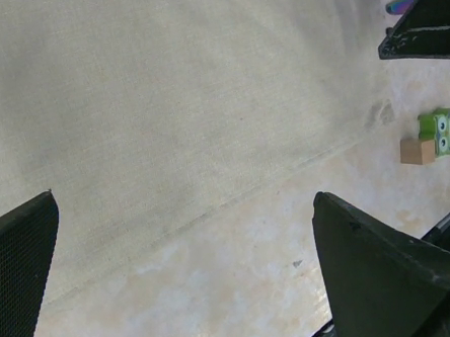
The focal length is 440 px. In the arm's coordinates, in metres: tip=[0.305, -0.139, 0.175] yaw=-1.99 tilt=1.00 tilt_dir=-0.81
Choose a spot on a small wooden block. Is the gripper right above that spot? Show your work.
Small wooden block: at (416, 148)
Spot straight below the gripper: (61, 180)
Gap right in the picture ~ 0.375 m
Gap up in the picture ~ 0.028 m
Picture right, in the arm's axes = (cos(yaw), sin(yaw)) = (cos(-1.99), sin(-1.99)) = (-0.407, -0.913)
Picture up, in the arm's axes = (-sin(yaw), cos(yaw)) = (0.913, -0.407)
Move = gap right * picture right + gap up * picture up = 0.375 * (-0.407, -0.913) + 0.028 * (0.913, -0.407) = (-0.127, -0.354) m
Goal = tip + move = (0.305, -0.139) + (-0.127, -0.354) = (0.178, -0.493) m
Distance to move = sqrt((-0.127)**2 + (-0.354)**2) = 0.376 m
Lined up (within 0.02 m)? 0.376 >= 0.02, so no
